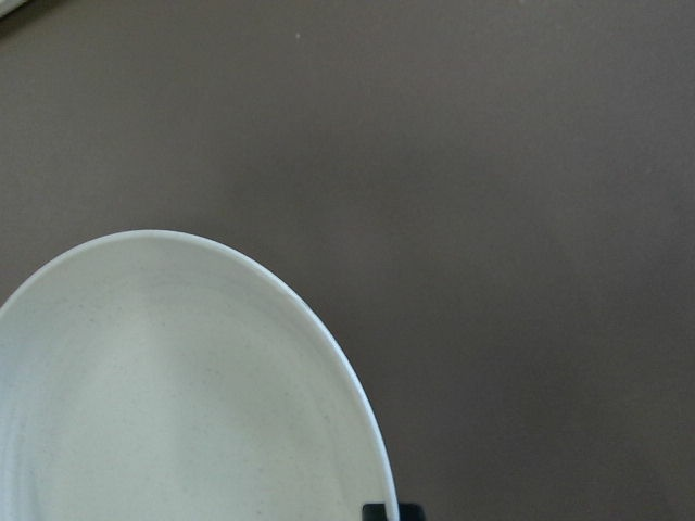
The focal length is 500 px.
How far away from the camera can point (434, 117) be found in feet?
0.69

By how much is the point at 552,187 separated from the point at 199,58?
0.607 ft

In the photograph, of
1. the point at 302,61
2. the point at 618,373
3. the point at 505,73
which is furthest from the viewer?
the point at 302,61

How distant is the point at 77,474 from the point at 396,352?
0.15 meters

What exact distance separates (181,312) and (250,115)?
0.10m

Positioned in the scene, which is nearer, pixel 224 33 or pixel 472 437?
pixel 472 437

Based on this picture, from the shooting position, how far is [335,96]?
228 mm

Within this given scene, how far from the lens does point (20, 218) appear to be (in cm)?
29.4

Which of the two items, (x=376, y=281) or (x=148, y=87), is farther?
(x=148, y=87)

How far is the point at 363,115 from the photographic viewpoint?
222 millimetres

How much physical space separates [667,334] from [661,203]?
4.6cm

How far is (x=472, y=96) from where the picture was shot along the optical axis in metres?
0.20

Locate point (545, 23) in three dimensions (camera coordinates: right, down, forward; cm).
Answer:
(7.8, -9.3, 19.8)

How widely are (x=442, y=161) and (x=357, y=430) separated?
112mm

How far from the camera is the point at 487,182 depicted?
0.20m

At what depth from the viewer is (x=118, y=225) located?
266 millimetres

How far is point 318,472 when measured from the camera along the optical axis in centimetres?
18.6

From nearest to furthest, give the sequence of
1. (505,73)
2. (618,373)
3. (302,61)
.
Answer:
(618,373) < (505,73) < (302,61)

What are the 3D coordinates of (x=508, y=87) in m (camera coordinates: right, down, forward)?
(0.064, -0.068, 0.200)

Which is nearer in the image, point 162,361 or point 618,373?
point 618,373

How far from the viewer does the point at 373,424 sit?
191mm

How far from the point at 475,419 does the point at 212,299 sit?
113 millimetres

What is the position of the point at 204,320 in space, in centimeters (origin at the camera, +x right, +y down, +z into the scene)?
(-5.9, 2.5, 20.4)
